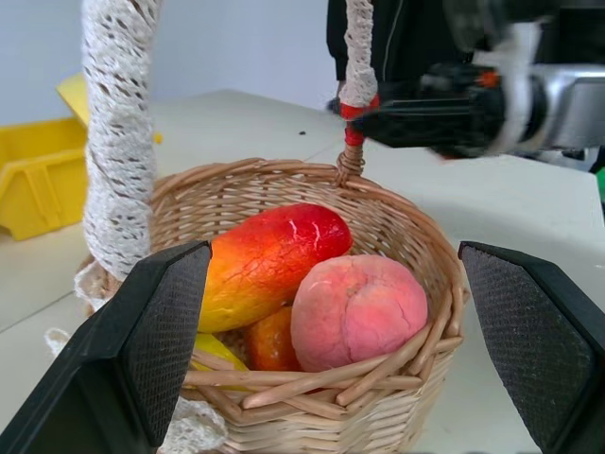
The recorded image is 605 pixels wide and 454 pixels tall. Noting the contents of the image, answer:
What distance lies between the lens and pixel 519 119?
8.31 inches

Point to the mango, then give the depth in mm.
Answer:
(265, 261), 206 mm

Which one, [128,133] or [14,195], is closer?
[128,133]

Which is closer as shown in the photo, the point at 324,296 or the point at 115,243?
the point at 115,243

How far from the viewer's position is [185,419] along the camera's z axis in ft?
0.397

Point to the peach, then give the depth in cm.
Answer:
[354,307], 16.0 cm

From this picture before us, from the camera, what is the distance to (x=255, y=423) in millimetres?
124

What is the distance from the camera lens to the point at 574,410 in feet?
0.199

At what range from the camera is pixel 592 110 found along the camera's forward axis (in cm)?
21.1

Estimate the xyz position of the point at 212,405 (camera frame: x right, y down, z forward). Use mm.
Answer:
(-30, 58, 121)

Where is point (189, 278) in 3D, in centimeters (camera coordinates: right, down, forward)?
(-2.7, 1.2, 8.9)

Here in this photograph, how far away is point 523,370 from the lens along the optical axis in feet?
0.247

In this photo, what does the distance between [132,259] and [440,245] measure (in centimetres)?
16.2

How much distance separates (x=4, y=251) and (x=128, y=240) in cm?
30.6

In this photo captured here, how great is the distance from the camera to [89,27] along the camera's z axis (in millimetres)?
94

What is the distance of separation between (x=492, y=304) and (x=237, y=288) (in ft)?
0.455

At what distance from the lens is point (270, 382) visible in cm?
12.5

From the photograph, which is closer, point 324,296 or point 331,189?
point 324,296

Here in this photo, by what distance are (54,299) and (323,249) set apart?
0.221 meters
